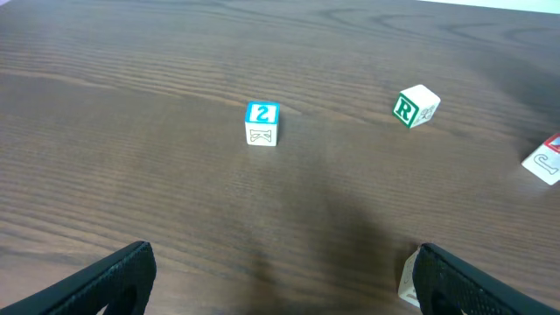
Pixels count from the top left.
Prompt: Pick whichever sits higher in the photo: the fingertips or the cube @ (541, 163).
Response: The cube @ (541, 163)

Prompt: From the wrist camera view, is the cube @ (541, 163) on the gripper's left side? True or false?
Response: False

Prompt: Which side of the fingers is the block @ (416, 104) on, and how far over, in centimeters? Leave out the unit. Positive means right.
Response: 13.4

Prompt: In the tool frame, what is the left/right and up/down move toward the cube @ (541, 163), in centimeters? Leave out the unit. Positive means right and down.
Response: 24.4, 4.9

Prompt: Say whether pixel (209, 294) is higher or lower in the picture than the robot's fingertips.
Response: Lower

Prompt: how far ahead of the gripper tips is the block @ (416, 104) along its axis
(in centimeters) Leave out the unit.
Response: 20.5

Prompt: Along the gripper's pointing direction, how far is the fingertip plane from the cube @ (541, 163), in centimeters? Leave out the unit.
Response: 16.5

